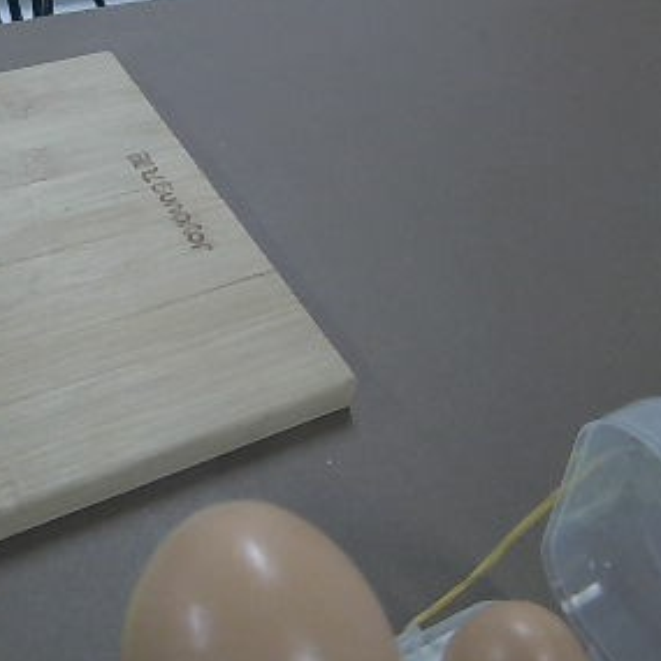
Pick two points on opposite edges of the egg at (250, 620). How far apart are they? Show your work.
Physical size ≈ 3.7 cm
Edge pixels: (126, 620), (386, 620)
Apparent size = 386 - 126 = 260 px
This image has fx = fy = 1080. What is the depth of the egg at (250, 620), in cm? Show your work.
Distance = focal length * physical size / apparent size = 1080 * 3.7 / 260 = 15.4 cm
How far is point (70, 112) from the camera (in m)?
0.535
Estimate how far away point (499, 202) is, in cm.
53.7
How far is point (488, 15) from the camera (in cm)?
67.7
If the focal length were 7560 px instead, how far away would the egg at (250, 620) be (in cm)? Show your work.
Distance = focal length * physical size / apparent size = 7560 * 3.7 / 260 = 107.6 cm
